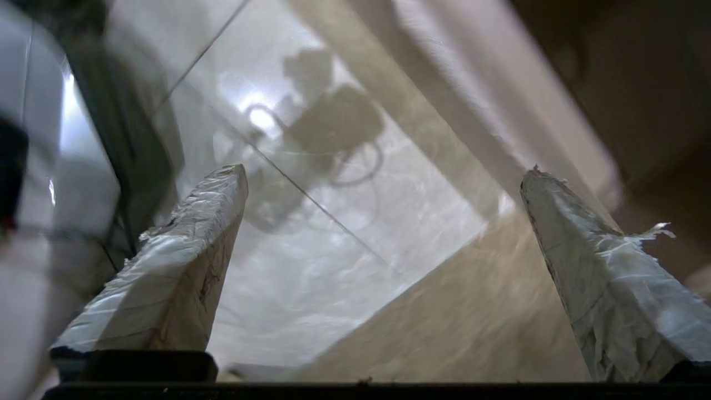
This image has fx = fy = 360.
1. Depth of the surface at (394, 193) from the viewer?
62.8 cm.
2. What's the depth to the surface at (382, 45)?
53.7 cm.
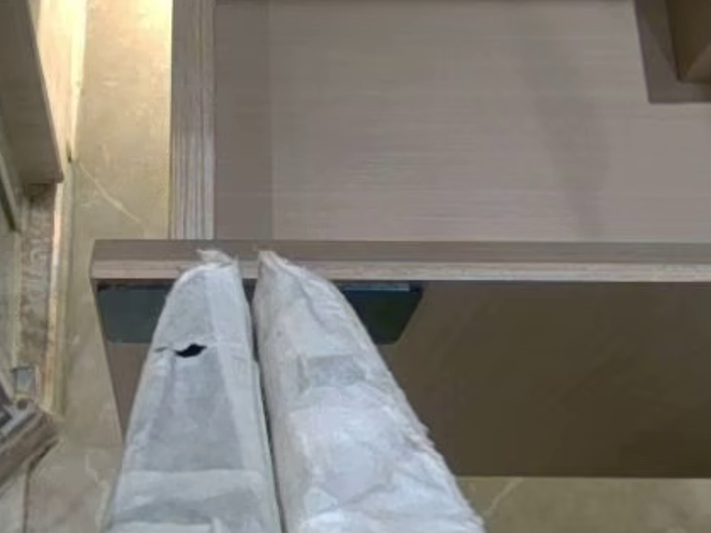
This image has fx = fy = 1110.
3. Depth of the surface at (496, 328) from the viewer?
38.5 cm.
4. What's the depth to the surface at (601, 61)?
63.8 cm.
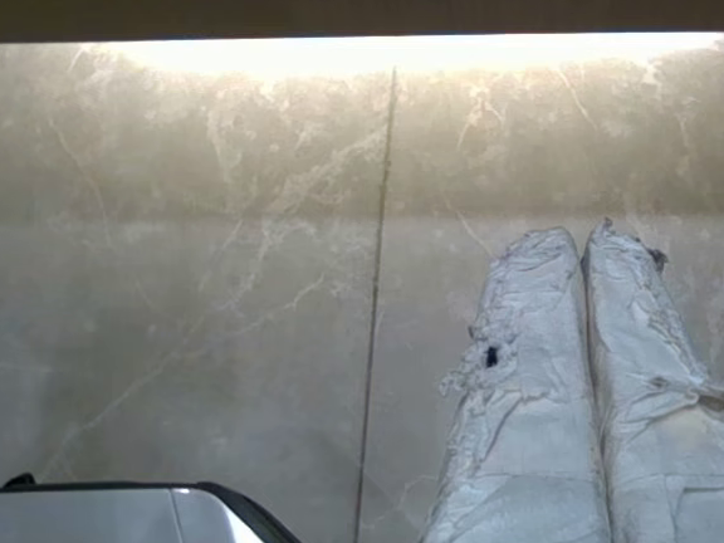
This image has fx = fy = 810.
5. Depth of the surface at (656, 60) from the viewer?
82.8 cm.
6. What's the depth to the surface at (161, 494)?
52.7 cm.
